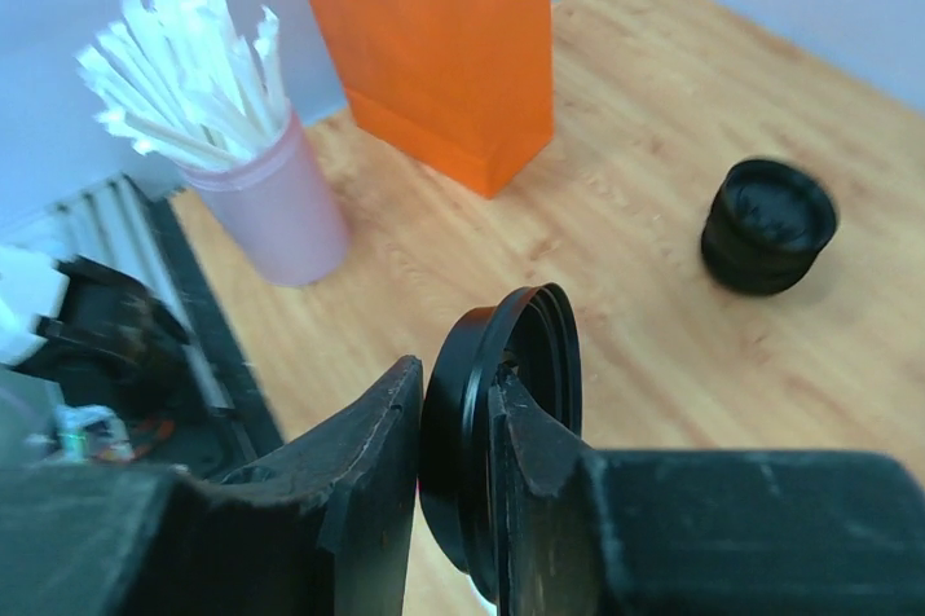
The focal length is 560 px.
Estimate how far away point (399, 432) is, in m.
0.107
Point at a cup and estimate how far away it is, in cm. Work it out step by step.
Position in the image: (269, 201)
Edge pixels: (230, 232), (327, 185)
Apparent span = sqrt((327 - 230)^2 + (232 - 185)^2) = 108 px
Actual span ≈ 9.3 cm
Depth = focal length * actual span / apparent span = 560 * 9.3 / 108 = 48.2 cm
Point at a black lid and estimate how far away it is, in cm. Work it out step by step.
Position in the image: (772, 221)
Edge pixels: (737, 290), (797, 170)
Apparent span = sqrt((797 - 737)^2 + (290 - 170)^2) = 134 px
Actual span ≈ 10.9 cm
Depth = focal length * actual span / apparent span = 560 * 10.9 / 134 = 45.6 cm
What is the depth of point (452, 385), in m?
0.131
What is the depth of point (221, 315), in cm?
54.0
